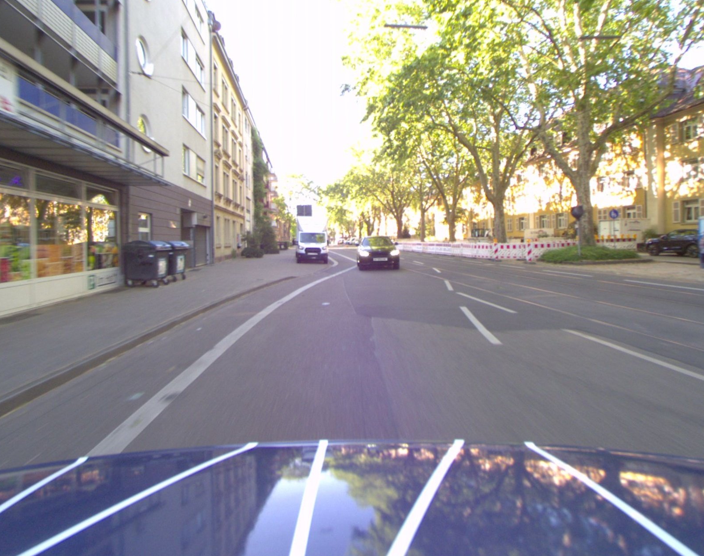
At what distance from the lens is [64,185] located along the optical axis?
9.08 meters

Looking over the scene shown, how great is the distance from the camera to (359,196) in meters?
70.0

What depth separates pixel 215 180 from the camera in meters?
24.3

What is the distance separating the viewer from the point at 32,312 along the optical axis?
7.98 m

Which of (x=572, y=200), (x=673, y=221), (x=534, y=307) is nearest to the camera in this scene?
(x=534, y=307)

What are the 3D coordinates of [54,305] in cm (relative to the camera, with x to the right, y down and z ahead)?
(-677, 62, 868)

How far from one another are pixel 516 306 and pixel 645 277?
10.4 metres

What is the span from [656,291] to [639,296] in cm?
177

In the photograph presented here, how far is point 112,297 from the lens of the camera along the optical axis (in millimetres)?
10591

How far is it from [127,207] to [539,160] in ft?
151

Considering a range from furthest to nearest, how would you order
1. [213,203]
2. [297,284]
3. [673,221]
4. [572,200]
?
[572,200] → [673,221] → [213,203] → [297,284]

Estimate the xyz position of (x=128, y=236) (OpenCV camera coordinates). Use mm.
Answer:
(-6987, -1294, 11902)

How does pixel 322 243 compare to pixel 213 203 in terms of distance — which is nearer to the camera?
pixel 213 203

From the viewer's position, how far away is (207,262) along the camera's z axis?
920 inches

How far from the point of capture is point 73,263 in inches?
369

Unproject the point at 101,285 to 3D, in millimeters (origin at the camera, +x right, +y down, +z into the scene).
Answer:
(-7039, 194, 10770)

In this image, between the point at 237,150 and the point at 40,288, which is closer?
the point at 40,288

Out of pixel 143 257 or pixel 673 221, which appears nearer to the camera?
pixel 143 257

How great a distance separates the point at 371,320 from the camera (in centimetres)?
836

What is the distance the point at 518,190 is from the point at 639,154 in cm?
1854

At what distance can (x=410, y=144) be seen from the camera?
34179 millimetres

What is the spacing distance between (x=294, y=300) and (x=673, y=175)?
33512 mm

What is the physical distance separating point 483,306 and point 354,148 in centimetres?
5114
